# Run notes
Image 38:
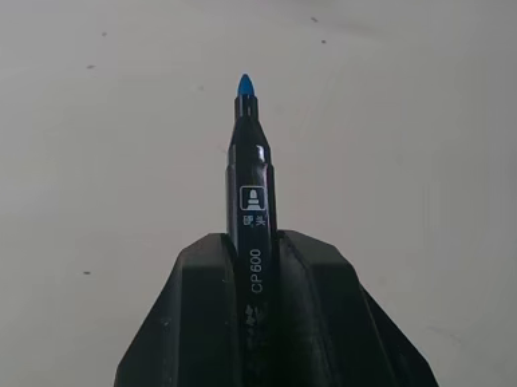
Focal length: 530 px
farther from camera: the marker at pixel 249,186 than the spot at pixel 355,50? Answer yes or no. no
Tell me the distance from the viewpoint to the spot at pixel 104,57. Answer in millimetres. 268
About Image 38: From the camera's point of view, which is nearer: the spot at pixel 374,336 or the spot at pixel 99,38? spot at pixel 374,336
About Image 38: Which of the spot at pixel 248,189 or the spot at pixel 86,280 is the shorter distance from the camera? spot at pixel 248,189
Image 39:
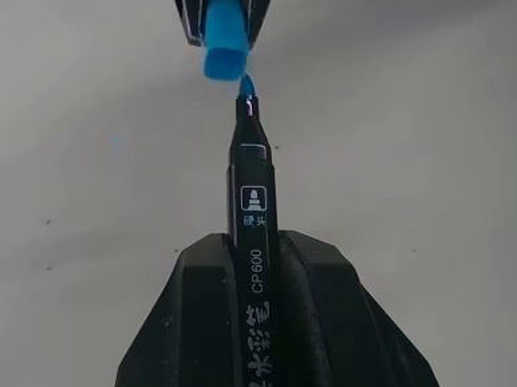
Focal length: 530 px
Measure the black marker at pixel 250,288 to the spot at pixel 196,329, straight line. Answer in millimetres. 20
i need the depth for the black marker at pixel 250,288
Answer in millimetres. 85
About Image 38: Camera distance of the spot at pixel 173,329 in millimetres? 68
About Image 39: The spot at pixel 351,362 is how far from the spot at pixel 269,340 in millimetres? 19
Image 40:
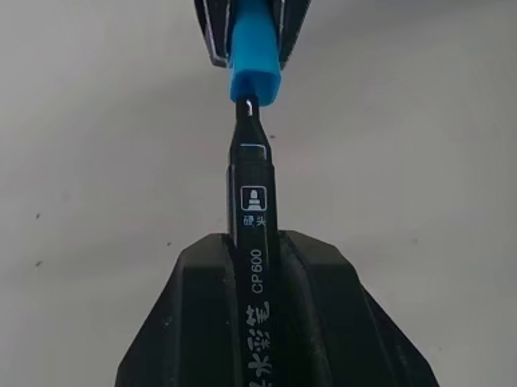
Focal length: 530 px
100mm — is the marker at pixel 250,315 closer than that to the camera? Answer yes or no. yes
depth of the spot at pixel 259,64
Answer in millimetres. 110
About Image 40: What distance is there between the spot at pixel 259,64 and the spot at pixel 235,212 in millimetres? 33
